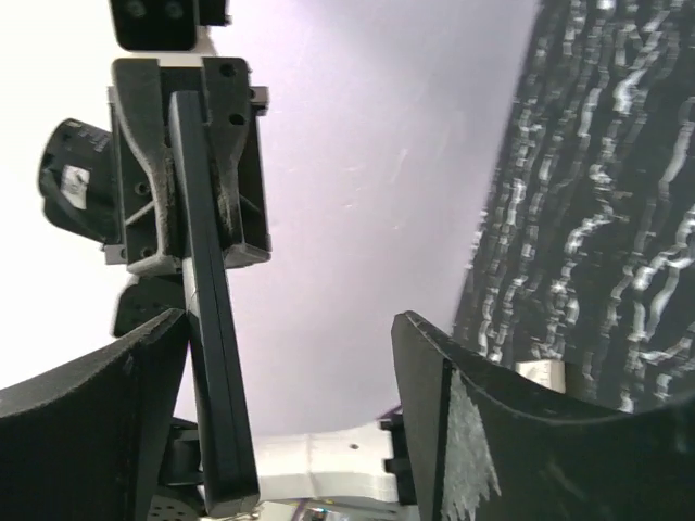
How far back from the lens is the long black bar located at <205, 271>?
5.3in

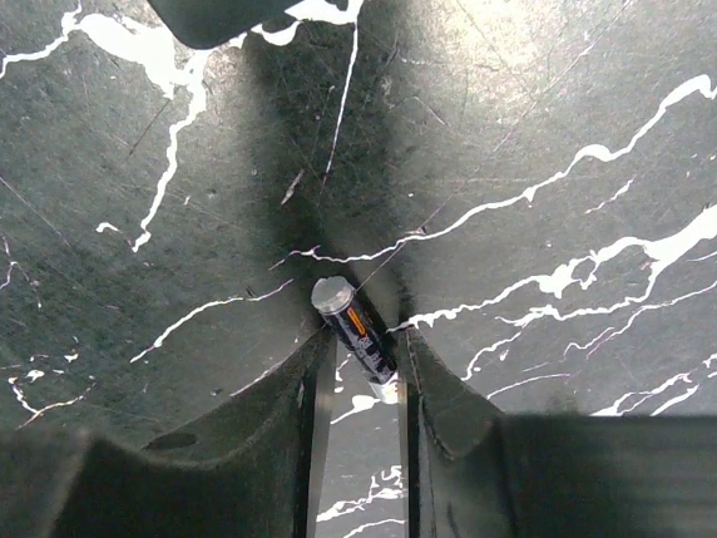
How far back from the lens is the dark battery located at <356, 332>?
5.6in

